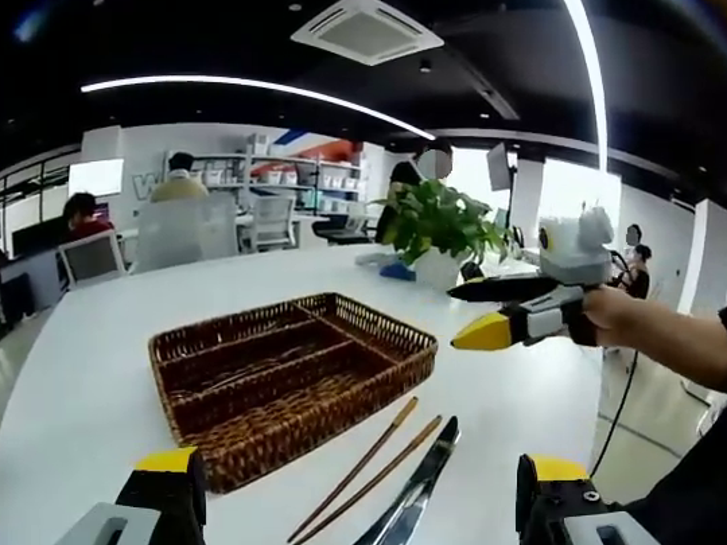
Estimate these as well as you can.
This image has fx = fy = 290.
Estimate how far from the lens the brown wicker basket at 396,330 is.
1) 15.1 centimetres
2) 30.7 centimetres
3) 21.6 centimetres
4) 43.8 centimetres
4) 43.8 centimetres
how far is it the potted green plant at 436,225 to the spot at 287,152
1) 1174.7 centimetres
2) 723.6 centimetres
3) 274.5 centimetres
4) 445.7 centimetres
4) 445.7 centimetres
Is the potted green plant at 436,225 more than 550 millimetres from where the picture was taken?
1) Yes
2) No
1) Yes
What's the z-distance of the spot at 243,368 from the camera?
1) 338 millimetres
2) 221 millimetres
1) 338 millimetres
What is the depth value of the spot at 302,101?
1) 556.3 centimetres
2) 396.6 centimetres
2) 396.6 centimetres
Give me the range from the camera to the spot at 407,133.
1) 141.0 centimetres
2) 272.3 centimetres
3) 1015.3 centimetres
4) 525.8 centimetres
4) 525.8 centimetres
